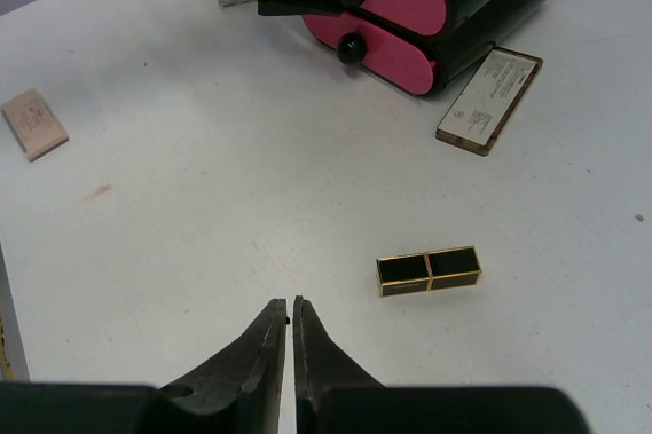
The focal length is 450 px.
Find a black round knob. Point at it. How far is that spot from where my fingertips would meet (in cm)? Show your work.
Where the fingertips would meet: at (289, 311), depth ≈ 14.9 cm
Black round knob: at (352, 47), depth ≈ 43.3 cm
Ahead = object depth − fingertip depth = 43.3 − 14.9 = 28.4 cm
Right of the fingertips ≈ 4.9 cm
Down from the fingertips ≈ -22.4 cm
Total distance = √(ahead² + right² + down²) = √(28.4² + 4.9² + (-22.4)²) = 36.5 cm
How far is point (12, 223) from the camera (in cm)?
43.9
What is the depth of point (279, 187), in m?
0.414
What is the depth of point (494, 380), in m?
0.307
